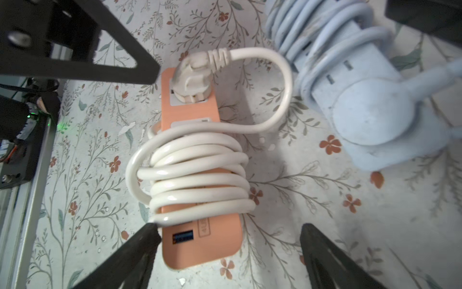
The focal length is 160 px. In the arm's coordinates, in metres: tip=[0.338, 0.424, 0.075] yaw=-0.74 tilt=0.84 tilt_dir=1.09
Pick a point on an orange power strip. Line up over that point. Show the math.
Orange power strip: at (199, 253)
Going straight down, the gripper lands at: (231, 233)
Offset right in the image ≈ -0.017 m
Offset up in the image ≈ -0.011 m
Image right, in the arm's axes = (cos(yaw), sin(yaw)) = (cos(-0.74), sin(-0.74)) = (0.738, -0.674)
Image up, in the arm's axes = (-sin(yaw), cos(yaw)) = (0.674, 0.738)
Move = offset right · image right + offset up · image up = -0.017 · (0.738, -0.674) + (-0.011) · (0.674, 0.738) = (-0.020, 0.003) m
Goal = tip + move = (0.338, 0.424) + (-0.020, 0.003) = (0.318, 0.427) m
Distance to move = √((-0.020)² + 0.003²) = 0.02022 m
Lined up before the move (within 0.02 m)? 0.02022 ≥ 0.02, so no
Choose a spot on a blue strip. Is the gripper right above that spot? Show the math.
Blue strip: at (369, 112)
Going straight down, the gripper lands at: (231, 233)
Offset right in the image ≈ 0.083 m
Offset up in the image ≈ 0.062 m
Image right, in the arm's axes = (cos(yaw), sin(yaw)) = (cos(-0.74), sin(-0.74)) = (0.738, -0.674)
Image up, in the arm's axes = (-sin(yaw), cos(yaw)) = (0.674, 0.738)
Move = offset right · image right + offset up · image up = 0.083 · (0.738, -0.674) + 0.062 · (0.674, 0.738) = (0.103, -0.010) m
Goal = tip + move = (0.338, 0.424) + (0.103, -0.010) = (0.441, 0.414) m
Distance to move = √(0.103² + (-0.010)²) = 0.103 m
Lined up (within 0.02 m)? 0.103 ≥ 0.02, so no
